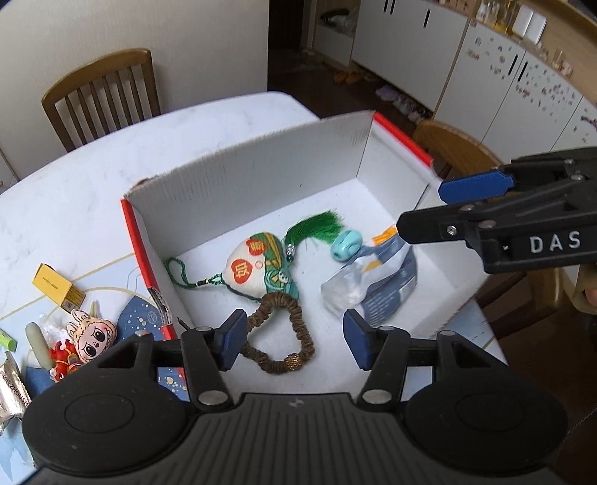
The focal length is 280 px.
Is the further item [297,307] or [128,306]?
[128,306]

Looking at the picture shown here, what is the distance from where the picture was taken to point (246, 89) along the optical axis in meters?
1.160

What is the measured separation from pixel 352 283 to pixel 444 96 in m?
1.916

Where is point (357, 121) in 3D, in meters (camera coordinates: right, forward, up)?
(0.069, 0.285, 0.142)

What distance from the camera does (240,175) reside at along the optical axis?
260mm

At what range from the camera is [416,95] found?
1700mm

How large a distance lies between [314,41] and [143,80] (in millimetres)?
2287

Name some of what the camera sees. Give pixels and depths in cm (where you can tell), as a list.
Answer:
- white cardboard box (261,179): 28.0 cm
- foil wrapper (11,391)
- teal egg-shaped sharpener (346,244): 28.6 cm
- green tassel (258,269): 24.5 cm
- plastic packet (373,283): 22.6 cm
- yellow small box (56,287): 22.3 cm

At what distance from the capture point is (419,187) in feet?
0.917

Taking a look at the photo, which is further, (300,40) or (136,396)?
(300,40)

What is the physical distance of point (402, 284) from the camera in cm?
25.9

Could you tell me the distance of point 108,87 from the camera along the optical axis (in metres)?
0.753

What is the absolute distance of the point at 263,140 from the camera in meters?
0.245

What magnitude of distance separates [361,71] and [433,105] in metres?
0.865

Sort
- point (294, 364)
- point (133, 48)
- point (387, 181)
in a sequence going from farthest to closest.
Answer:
point (133, 48) → point (387, 181) → point (294, 364)

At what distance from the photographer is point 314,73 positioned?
2205mm

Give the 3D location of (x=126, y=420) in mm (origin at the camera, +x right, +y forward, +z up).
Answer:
(-37, 44, -38)

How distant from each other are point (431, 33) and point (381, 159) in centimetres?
183.0
